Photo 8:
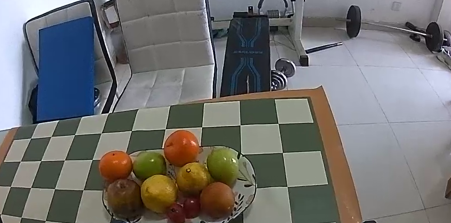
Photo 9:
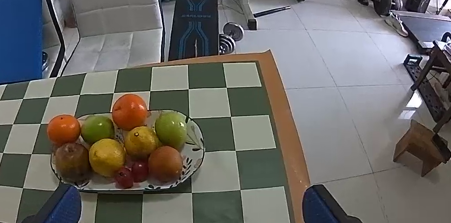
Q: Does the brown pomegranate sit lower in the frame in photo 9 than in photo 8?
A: No.
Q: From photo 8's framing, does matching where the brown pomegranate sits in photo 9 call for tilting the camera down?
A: Yes.
